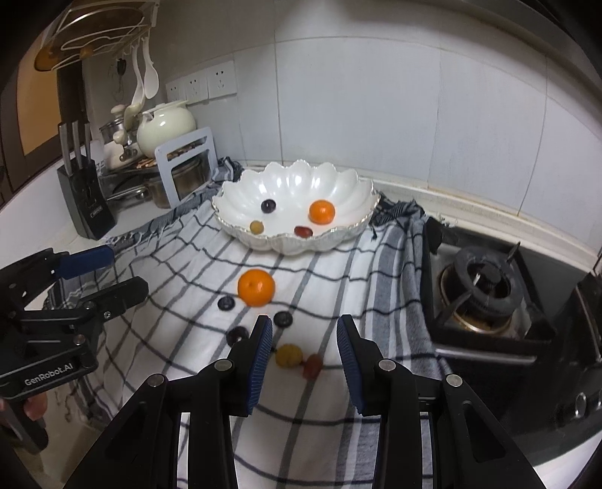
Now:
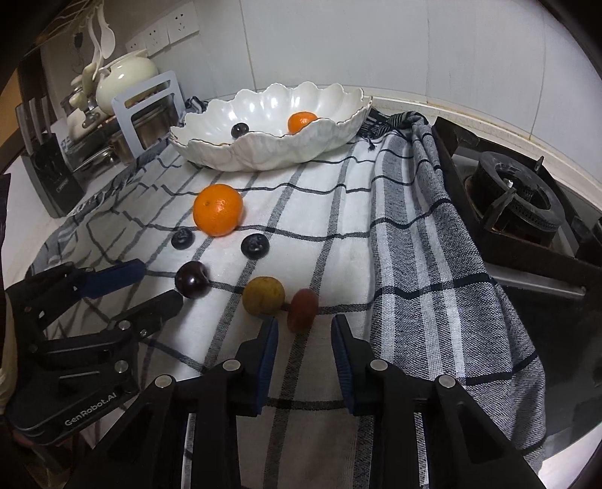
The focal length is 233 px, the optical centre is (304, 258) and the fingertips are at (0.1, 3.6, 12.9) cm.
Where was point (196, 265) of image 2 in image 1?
[243, 329]
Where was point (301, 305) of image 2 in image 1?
[312, 363]
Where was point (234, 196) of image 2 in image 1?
[270, 282]
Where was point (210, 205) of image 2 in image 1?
[252, 286]
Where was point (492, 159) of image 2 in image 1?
[467, 255]
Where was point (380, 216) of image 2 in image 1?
[370, 306]
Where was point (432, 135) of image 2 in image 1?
[421, 235]
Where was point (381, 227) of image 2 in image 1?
[369, 315]
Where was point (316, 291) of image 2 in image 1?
[322, 355]
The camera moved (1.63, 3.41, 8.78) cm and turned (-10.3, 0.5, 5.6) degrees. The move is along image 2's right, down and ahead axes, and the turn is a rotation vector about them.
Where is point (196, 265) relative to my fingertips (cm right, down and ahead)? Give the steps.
In image 1: (243, 329)
Lens distortion: too large to triangulate
Depth ≈ 15.7 cm
Right of the camera ≈ -7.9 cm
Down from the camera ≈ 0.5 cm
From the fingertips = (right, down, depth) − fingertips = (-7.9, 0.5, 15.7) − (0.1, 3.6, 12.9) = (-8.0, -3.1, 2.8) cm
Between the fingers? no
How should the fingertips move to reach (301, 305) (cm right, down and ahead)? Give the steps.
In image 1: (312, 363)
Lens distortion: too large to triangulate
Depth ≈ 13.8 cm
Right of the camera = (x − centre x) × depth / focal length = (301 − 304) × 13.8 / 233 = -0.2 cm
Down from the camera = (y − centre y) × depth / focal length = (305 − 258) × 13.8 / 233 = 2.8 cm
From the fingertips = (right, down, depth) − fingertips = (-0.2, 2.8, 13.8) − (0.1, 3.6, 12.9) = (-0.3, -0.8, 0.9) cm
Between the fingers? maybe
